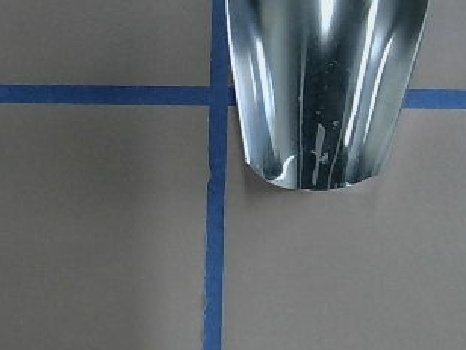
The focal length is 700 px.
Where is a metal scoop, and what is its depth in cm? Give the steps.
Location: (327, 31)
Edges: (226, 4), (427, 4)
Apparent size = 427 - 226 = 201 px
True size: about 9.5 cm
Distance = focal length * true size / apparent size = 700 * 9.5 / 201 = 33.1 cm
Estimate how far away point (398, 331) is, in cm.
36.8
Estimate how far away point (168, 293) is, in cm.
37.5
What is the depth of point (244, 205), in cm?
37.3
